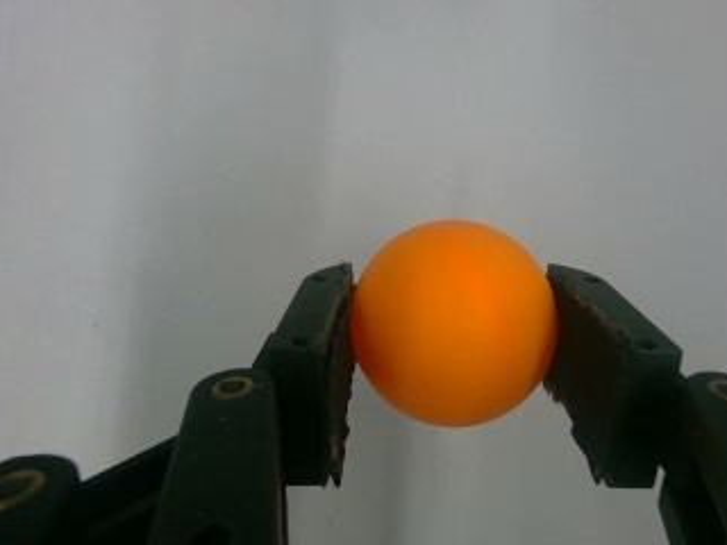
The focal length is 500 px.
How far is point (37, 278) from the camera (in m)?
0.184
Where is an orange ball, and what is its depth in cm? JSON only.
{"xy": [450, 312], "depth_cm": 7.5}
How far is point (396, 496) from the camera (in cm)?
16.8
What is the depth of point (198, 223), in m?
0.182
